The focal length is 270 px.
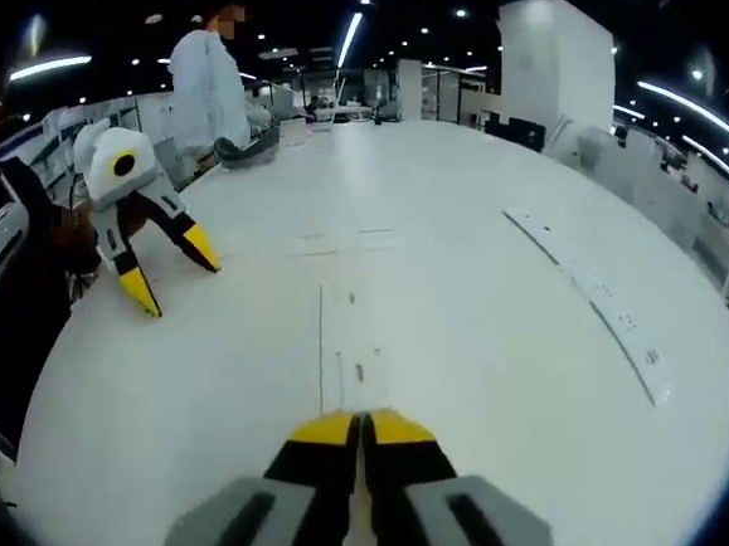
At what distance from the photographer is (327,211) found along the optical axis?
307 millimetres

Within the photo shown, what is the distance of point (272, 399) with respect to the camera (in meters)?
0.12

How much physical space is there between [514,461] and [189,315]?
23.5cm

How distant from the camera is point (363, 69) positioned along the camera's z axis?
15.651ft

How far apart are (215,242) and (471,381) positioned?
279 millimetres

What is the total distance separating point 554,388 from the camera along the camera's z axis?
0.12 metres

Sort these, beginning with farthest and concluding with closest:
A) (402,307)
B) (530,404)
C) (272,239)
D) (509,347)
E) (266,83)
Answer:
(266,83)
(272,239)
(402,307)
(509,347)
(530,404)

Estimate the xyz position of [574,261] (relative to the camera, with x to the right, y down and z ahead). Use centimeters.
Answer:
(23.0, -1.6, 22.4)

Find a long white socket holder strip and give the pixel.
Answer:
[592,298]

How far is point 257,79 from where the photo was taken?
4375mm

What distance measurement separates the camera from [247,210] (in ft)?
1.08

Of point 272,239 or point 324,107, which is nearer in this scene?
point 272,239

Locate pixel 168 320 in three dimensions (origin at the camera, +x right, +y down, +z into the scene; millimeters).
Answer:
(-157, 36, 169)

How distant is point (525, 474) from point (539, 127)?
9.372 ft

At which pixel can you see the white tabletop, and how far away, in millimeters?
(480, 342), 152 millimeters

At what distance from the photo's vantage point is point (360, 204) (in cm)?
32.2

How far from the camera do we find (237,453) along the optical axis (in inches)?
3.84

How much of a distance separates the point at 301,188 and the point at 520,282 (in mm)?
326

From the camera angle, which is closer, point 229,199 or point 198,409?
point 198,409
